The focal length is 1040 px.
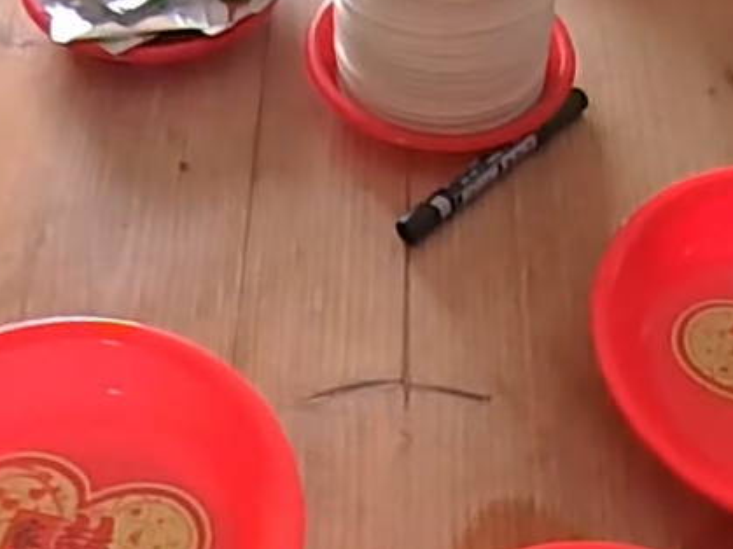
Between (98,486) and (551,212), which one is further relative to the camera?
(551,212)

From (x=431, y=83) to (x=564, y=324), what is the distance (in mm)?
141

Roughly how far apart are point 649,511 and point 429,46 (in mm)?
248

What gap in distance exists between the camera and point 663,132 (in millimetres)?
569

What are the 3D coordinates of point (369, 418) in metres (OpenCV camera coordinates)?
(0.002, 0.065, 0.468)

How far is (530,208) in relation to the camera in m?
0.538

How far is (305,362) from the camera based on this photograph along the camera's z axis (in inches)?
19.17

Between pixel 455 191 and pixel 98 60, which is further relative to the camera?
pixel 98 60

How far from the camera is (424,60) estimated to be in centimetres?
52.9

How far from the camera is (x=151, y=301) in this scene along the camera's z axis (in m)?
0.506

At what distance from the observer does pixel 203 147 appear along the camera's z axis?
1.841 ft

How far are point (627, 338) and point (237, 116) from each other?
247 millimetres

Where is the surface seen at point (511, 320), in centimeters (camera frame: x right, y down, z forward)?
(7.0, 2.2, 49.7)

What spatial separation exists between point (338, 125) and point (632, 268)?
18.9 cm

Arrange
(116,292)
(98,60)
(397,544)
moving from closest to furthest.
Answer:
(397,544), (116,292), (98,60)

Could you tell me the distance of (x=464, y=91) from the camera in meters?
0.538

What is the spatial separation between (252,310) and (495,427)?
130 mm

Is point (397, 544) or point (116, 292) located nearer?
point (397, 544)

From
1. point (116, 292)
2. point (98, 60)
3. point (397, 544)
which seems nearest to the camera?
point (397, 544)

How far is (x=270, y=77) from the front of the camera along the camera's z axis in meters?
0.595

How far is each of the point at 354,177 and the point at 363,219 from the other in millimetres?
29

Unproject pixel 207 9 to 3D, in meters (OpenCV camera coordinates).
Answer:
(-0.086, -0.143, 0.588)

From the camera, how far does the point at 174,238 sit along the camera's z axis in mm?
527
